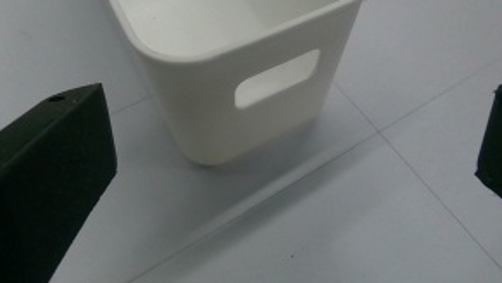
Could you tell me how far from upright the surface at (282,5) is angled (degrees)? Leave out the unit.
1
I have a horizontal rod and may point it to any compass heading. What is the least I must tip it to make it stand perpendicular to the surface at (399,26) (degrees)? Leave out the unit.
90
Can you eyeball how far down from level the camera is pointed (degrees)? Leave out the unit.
60
